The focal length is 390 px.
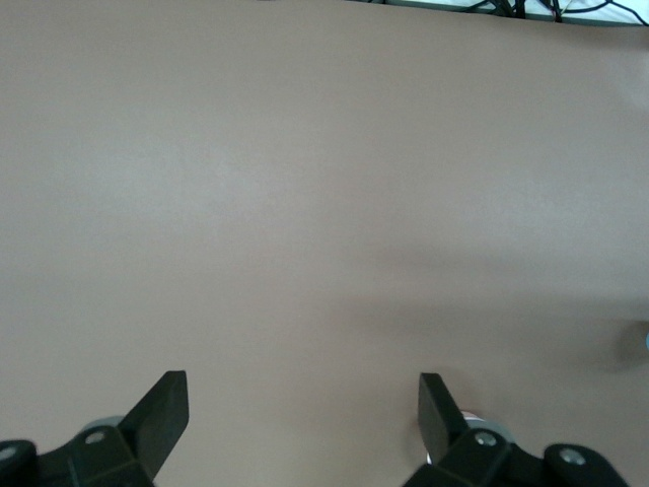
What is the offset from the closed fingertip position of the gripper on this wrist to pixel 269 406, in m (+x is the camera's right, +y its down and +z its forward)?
(-0.081, 0.186, 0.449)

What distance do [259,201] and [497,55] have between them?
16.42 inches

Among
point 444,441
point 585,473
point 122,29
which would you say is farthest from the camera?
point 122,29

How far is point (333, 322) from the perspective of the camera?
0.605m

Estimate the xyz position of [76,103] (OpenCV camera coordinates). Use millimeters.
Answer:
(-373, -214, 578)

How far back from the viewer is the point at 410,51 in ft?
1.900

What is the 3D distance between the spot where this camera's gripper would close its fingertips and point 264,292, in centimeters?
44.5

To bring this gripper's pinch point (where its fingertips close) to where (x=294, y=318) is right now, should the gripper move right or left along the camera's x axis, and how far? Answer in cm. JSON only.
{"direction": "left", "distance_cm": 4.0}

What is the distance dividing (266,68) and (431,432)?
56.8 cm

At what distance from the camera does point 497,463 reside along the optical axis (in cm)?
9.5

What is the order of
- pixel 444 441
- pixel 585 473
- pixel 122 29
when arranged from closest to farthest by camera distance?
1. pixel 585 473
2. pixel 444 441
3. pixel 122 29

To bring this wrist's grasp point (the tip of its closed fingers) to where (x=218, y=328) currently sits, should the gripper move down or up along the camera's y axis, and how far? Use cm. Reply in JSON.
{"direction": "down", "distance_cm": 6.1}

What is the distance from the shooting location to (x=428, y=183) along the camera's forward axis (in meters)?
0.593

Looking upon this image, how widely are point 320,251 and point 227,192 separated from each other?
0.544 feet

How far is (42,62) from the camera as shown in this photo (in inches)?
22.58

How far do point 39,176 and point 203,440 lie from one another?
0.477 m

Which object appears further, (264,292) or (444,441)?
(264,292)

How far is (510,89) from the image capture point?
0.585 m

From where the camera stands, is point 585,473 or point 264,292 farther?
point 264,292

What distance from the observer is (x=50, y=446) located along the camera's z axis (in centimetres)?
61.3

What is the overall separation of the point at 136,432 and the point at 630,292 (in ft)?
2.372

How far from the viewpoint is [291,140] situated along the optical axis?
0.586 metres

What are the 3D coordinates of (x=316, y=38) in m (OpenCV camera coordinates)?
(-0.016, -0.309, 0.576)

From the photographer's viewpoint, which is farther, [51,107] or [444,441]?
[51,107]

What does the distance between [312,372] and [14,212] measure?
51.3 cm

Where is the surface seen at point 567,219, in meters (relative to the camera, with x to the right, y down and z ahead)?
(0.368, -0.043, 0.599)

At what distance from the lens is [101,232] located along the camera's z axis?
592 millimetres
